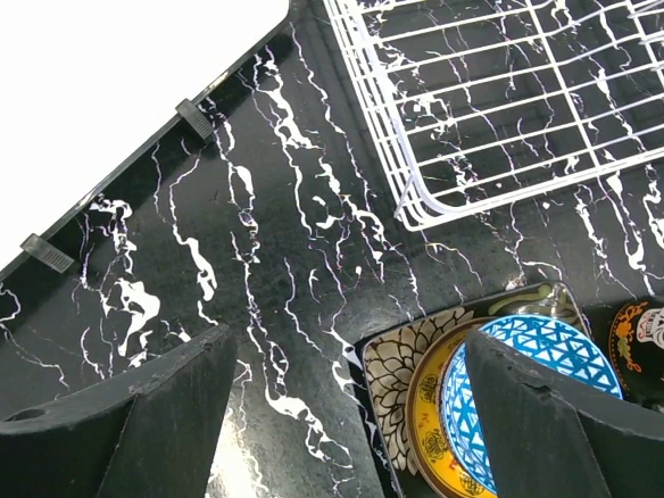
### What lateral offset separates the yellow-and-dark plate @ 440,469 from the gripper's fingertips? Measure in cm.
Seen from the wrist camera, the yellow-and-dark plate @ 440,469 is offset from the fingertips by 6.5 cm to the right.

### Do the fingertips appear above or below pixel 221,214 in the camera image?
In the camera image, the fingertips are below pixel 221,214.

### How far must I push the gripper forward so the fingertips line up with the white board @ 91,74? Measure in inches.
Along where the gripper points, the separation between its tips and the white board @ 91,74 is 8.7 in.

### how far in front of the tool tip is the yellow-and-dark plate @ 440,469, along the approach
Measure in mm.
Ignoring sideways offset, the yellow-and-dark plate @ 440,469 is ahead of the fingertips along the gripper's pointing direction by 24 mm.

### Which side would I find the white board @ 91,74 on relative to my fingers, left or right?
Relative to the gripper, the white board @ 91,74 is on the left.

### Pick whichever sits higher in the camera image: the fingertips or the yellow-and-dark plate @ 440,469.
The fingertips are higher in the camera image.

